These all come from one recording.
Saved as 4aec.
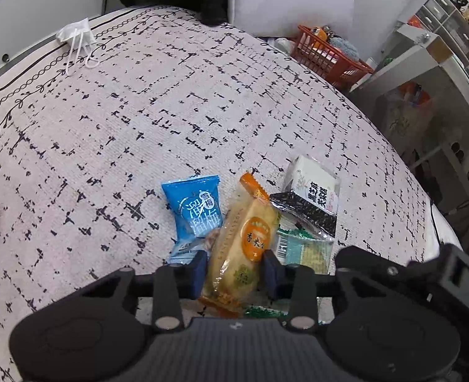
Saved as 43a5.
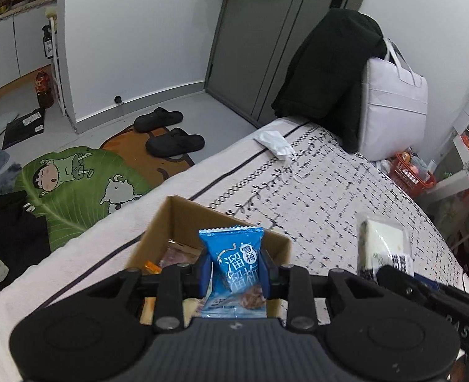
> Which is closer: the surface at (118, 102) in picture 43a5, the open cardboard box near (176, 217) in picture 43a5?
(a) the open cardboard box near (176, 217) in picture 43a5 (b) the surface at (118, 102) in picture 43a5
a
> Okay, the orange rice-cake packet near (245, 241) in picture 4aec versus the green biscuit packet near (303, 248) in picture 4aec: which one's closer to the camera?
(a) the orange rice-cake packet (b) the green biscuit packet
a
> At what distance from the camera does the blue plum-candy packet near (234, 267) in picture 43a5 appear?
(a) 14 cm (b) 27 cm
a
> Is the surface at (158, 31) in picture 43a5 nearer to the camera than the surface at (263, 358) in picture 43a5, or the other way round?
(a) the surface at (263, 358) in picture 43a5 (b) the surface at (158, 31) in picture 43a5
a
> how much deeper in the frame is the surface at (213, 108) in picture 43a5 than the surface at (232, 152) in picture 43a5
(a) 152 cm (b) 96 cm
b
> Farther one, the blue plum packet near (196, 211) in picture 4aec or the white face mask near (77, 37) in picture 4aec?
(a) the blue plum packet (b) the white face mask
b
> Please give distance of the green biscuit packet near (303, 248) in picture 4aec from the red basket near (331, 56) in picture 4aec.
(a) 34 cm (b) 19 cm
a
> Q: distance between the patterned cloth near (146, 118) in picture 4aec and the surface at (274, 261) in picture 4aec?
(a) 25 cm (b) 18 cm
b
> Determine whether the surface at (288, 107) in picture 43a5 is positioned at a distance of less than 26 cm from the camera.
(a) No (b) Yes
a
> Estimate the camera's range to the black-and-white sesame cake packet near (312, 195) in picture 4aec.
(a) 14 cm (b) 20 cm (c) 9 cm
b
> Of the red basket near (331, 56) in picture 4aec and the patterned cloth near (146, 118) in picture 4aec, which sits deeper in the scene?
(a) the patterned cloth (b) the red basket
b
